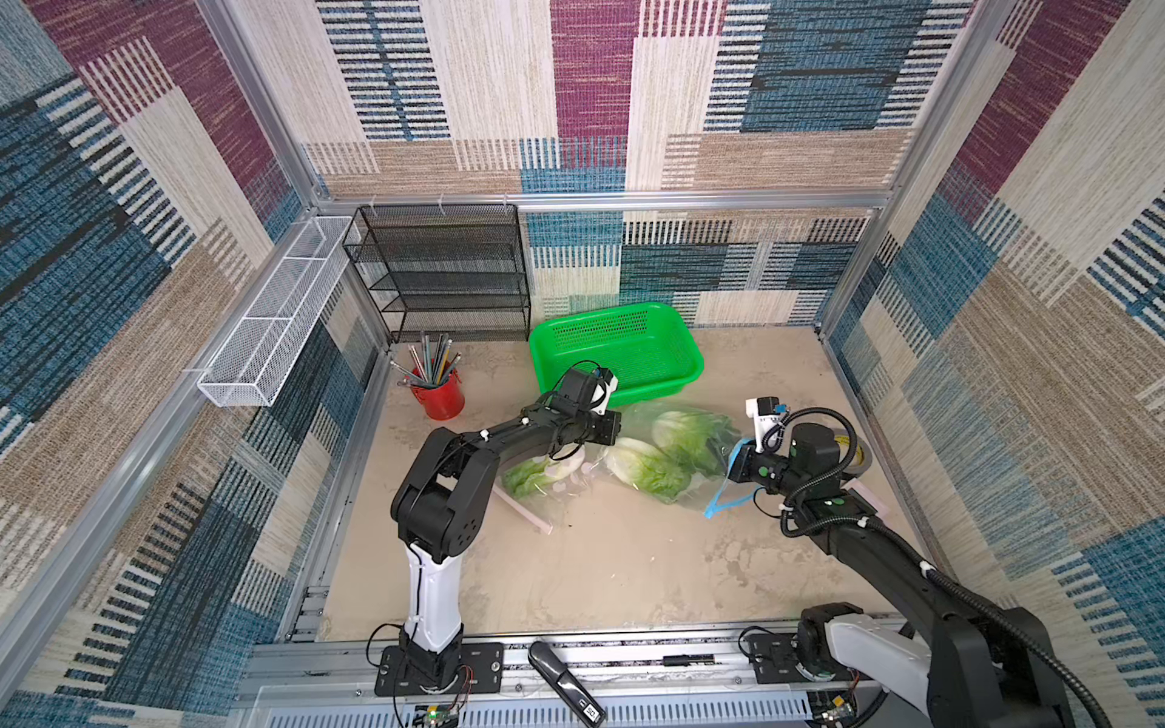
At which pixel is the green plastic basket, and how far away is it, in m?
(645, 349), 1.190 m
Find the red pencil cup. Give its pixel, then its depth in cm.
(444, 401), 106.0 cm
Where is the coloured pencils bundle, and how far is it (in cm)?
(440, 368), 102.4 cm
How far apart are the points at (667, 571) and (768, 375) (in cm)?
55.0
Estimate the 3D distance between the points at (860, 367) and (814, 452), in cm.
60.0
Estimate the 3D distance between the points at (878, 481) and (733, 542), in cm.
35.1
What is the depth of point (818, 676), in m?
0.726
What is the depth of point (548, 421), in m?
0.708
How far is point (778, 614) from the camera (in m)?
0.802
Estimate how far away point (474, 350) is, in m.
1.199
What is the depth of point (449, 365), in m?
1.006
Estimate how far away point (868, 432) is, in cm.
108.5
